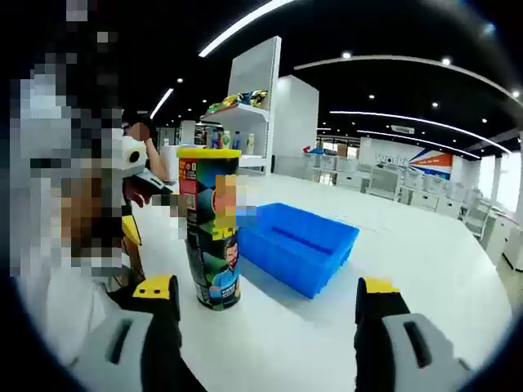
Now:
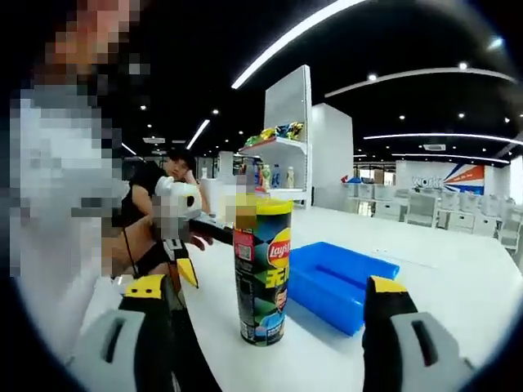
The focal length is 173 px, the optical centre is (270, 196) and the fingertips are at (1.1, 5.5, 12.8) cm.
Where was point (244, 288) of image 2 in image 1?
[192, 243]
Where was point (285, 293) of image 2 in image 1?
[235, 248]
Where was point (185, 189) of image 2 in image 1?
[133, 144]
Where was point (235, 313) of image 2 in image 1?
[187, 273]
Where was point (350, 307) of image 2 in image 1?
[310, 270]
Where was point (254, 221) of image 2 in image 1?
[198, 166]
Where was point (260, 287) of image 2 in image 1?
[207, 240]
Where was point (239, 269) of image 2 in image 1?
[187, 223]
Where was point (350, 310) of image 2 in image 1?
[310, 273]
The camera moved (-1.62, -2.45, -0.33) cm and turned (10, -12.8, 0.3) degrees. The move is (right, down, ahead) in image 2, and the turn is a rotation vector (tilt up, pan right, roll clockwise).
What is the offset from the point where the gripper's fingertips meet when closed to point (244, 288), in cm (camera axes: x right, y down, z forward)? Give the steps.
In image 1: (192, 243)
Lens distortion: too large to triangulate
Depth ≈ 17.1 cm
Right of the camera ≈ -2.9 cm
Down from the camera ≈ 10.2 cm
Offset = (right, down, depth) - fingertips = (-2.9, 10.2, 17.1) - (1.1, 5.5, 12.8) = (-4.0, 4.7, 4.3) cm
Between the fingers? no
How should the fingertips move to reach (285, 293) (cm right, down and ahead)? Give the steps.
In image 1: (235, 248)
Lens distortion: too large to triangulate
Depth ≈ 18.4 cm
Right of the camera ≈ 1.8 cm
Down from the camera ≈ 11.7 cm
Offset = (right, down, depth) - fingertips = (1.8, 11.7, 18.4) - (1.1, 5.5, 12.8) = (0.7, 6.2, 5.6) cm
Between the fingers? no
